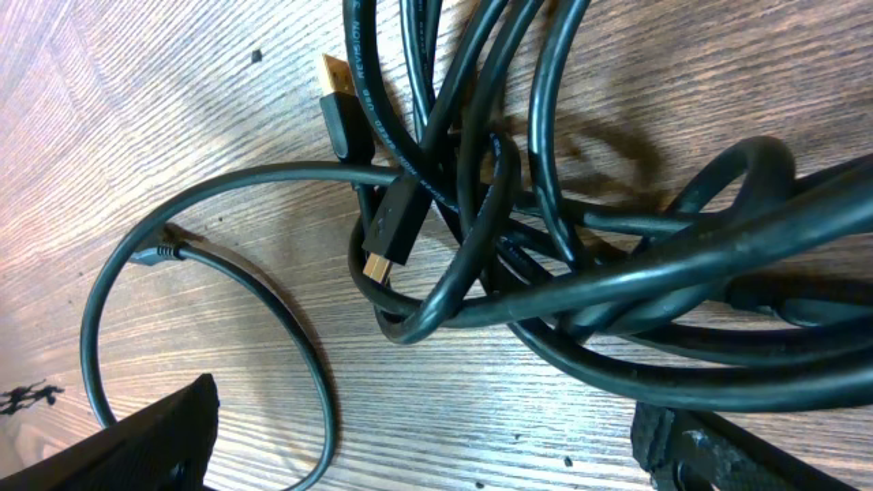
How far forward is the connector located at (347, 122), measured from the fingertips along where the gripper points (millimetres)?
64 millimeters more.
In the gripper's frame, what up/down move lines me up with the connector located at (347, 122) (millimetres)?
The gripper's vertical error to the connector located at (347, 122), expressed in its own frame, is 49 millimeters up.
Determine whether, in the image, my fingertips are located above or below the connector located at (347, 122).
The fingertips appear below the connector located at (347, 122) in the image.
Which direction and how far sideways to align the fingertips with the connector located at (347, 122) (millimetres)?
Roughly 26 millimeters to the left for the connector located at (347, 122).
